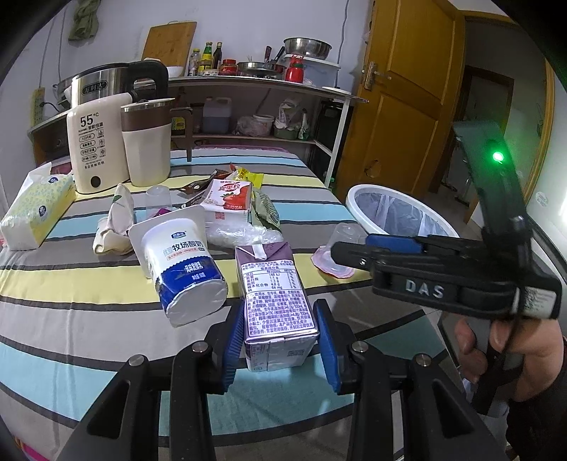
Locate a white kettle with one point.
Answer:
[96, 142]

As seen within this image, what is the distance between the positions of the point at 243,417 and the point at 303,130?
1.332m

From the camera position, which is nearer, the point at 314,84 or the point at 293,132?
the point at 314,84

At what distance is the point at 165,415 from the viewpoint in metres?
0.089

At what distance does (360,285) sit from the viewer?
0.200m

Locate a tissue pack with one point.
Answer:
[35, 209]

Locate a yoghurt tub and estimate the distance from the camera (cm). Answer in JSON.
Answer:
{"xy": [184, 262], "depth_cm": 12.5}

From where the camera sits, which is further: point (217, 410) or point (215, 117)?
point (215, 117)

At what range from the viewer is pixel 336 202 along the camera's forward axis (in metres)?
0.332

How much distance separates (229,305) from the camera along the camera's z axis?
0.163 meters

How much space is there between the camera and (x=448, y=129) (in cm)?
105.9

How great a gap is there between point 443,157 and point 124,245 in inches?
126.56

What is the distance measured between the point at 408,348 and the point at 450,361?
56 millimetres

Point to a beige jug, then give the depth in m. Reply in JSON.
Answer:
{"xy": [145, 142], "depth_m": 0.245}

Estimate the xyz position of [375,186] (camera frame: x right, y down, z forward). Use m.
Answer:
(0.201, -0.130, 0.420)

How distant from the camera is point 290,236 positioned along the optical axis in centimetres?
24.1

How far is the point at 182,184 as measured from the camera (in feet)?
1.009

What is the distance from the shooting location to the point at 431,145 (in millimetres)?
1141

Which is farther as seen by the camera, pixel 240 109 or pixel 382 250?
pixel 240 109

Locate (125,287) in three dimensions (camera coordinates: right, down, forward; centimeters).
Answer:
(-13.6, 3.5, 15.2)

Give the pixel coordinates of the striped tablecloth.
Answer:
(71,284)

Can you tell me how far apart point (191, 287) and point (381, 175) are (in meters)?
1.440

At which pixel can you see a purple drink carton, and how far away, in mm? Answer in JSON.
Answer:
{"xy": [271, 280], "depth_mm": 118}
